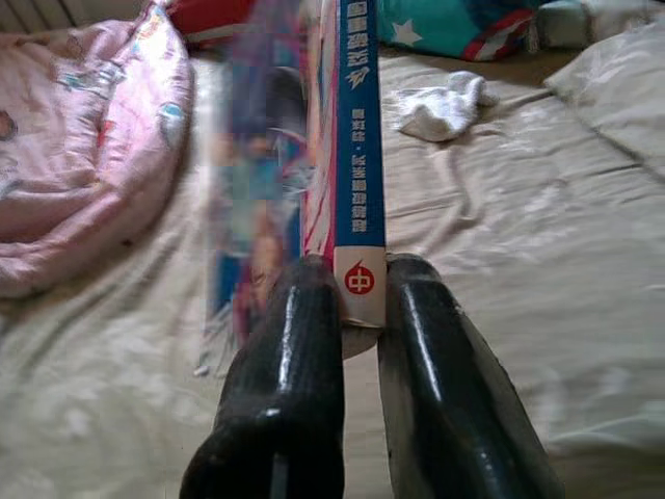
Guess how far the spot at (350, 318) is from the lens. Answer: ~8.0 centimetres
Between the spot at (362, 178) and the spot at (138, 139), which is further from where the shot was taken? Answer: The spot at (138, 139)
How far away does the spot at (583, 182) sit from the point where this was shot? Answer: ~57.0 centimetres
The spot at (117, 403) or the spot at (38, 76), farther from camera? Answer: The spot at (38, 76)
How far off is the spot at (355, 174) from whoever took this picture? Answer: ~9.1 centimetres
Calculate the distance from the spot at (38, 76) to the spot at (350, 318). Answer: ~117.4 centimetres
